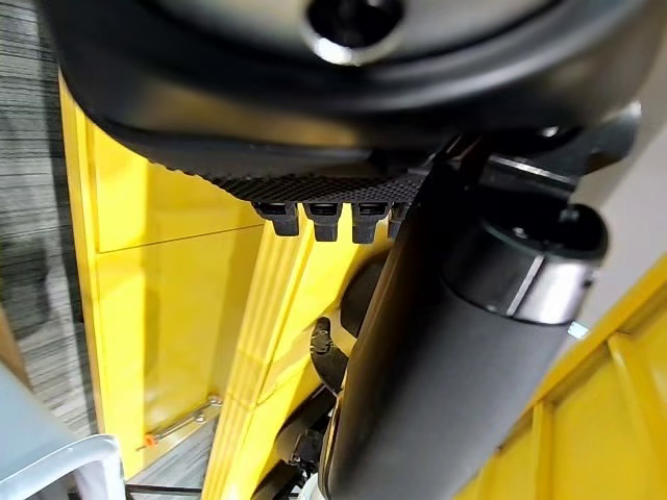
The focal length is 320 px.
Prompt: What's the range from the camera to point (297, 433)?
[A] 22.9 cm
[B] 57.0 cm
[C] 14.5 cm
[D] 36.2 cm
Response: B

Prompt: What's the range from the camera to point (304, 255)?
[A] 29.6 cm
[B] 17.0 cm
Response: A

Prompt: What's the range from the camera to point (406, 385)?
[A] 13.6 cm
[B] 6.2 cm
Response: B

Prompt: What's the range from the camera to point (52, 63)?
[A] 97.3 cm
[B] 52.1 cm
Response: B

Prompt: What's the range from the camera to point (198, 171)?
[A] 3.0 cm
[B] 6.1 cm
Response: B

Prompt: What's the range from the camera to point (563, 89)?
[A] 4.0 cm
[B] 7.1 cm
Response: A

